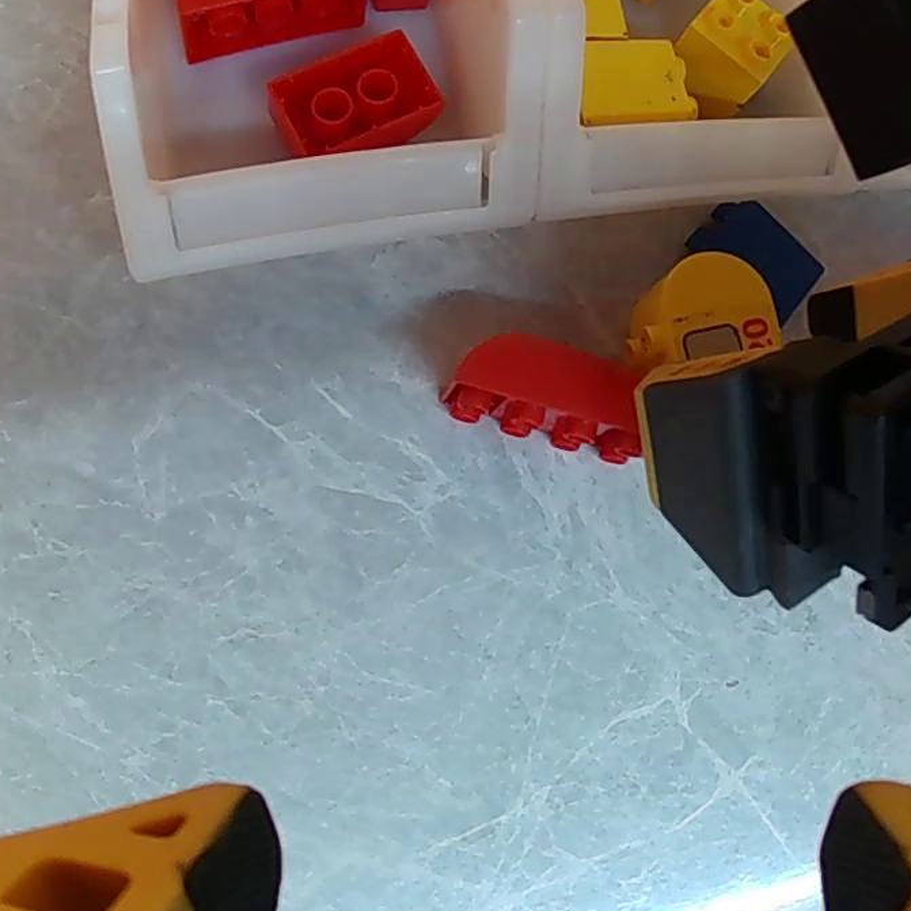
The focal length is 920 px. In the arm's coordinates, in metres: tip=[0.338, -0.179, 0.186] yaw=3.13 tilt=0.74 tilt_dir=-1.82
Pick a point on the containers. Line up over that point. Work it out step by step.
Containers: pixel (532, 183)
Spot straight below the gripper: (357, 664)
Error right in the image ~ 0.043 m
Error up in the image ~ 0.138 m
Image right, in the arm's axes = (cos(yaw), sin(yaw)) = (cos(3.13), sin(3.13)) = (-1.000, 0.012)
Image up, in the arm's axes = (-sin(yaw), cos(yaw)) = (-0.012, -1.000)
Move = error right * image right + error up * image up = 0.043 * (-1.000, 0.012) + 0.138 * (-0.012, -1.000) = (-0.045, -0.137) m
Goal = tip + move = (0.338, -0.179) + (-0.045, -0.137) = (0.293, -0.316) m
Length of the move = sqrt((-0.045)**2 + (-0.137)**2) = 0.144 m
Already lined up (within 0.02 m)? 0.144 >= 0.02, so no
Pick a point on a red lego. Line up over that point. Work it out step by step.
Red lego: pixel (538, 384)
Spot straight below the gripper: (357, 664)
Error right in the image ~ 0.047 m
Error up in the image ~ 0.081 m
Image right, in the arm's axes = (cos(yaw), sin(yaw)) = (cos(3.13), sin(3.13)) = (-1.000, 0.012)
Image up, in the arm's axes = (-sin(yaw), cos(yaw)) = (-0.012, -1.000)
Move = error right * image right + error up * image up = 0.047 * (-1.000, 0.012) + 0.081 * (-0.012, -1.000) = (-0.048, -0.080) m
Goal = tip + move = (0.338, -0.179) + (-0.048, -0.080) = (0.290, -0.259) m
Length of the move = sqrt((-0.048)**2 + (-0.080)**2) = 0.093 m
Already lined up (within 0.02 m)? 0.093 >= 0.02, so no
